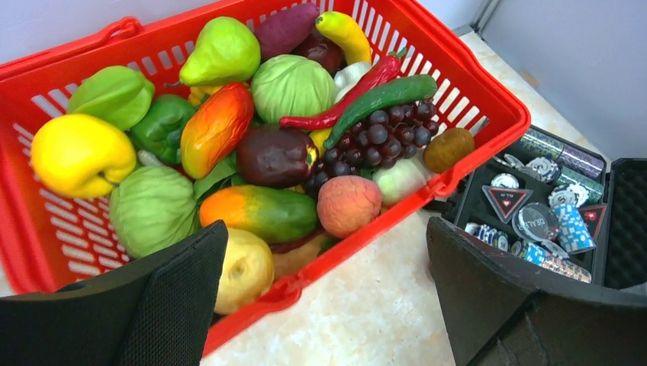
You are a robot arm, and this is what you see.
excess range of point (x=559, y=252) relative to point (x=75, y=155): 0.186 metres
camera range to point (x=27, y=125): 0.322 metres
measured distance point (x=131, y=27) to point (x=559, y=252): 0.604 metres
